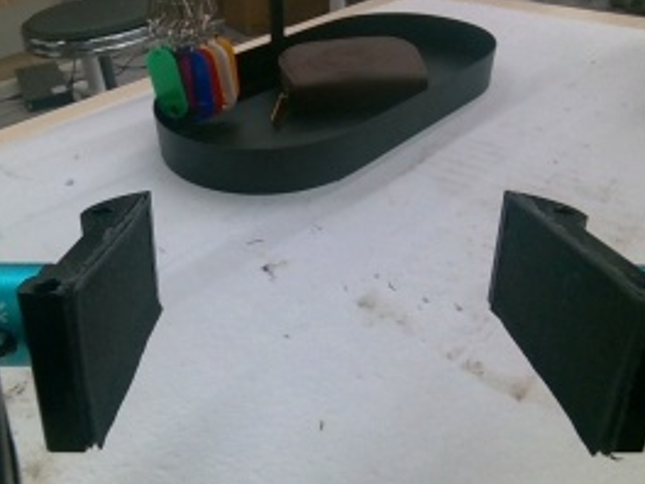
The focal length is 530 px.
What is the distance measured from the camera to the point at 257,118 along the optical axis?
386 millimetres

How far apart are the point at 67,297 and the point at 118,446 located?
5.36 inches

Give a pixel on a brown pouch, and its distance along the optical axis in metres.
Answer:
(353, 62), 0.397 metres

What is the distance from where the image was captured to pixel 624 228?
280 millimetres

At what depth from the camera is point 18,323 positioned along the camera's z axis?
7.7 centimetres

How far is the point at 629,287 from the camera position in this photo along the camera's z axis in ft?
0.250

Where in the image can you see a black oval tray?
(443, 86)

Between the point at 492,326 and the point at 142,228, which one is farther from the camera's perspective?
the point at 492,326

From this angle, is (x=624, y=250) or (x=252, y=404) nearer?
(x=252, y=404)

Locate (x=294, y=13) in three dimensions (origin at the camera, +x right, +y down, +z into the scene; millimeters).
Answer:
(-144, -1146, 2612)

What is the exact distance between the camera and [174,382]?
0.670 ft

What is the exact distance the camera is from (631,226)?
0.282m

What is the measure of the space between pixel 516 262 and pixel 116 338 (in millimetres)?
76

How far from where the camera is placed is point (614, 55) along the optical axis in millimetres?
477

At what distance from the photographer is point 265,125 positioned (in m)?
0.377

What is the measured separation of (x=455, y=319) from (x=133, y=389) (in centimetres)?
13.5

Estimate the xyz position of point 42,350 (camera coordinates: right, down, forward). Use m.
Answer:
(-0.039, 0.015, 0.071)

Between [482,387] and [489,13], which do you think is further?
[489,13]

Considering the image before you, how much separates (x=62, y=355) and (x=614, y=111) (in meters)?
0.414
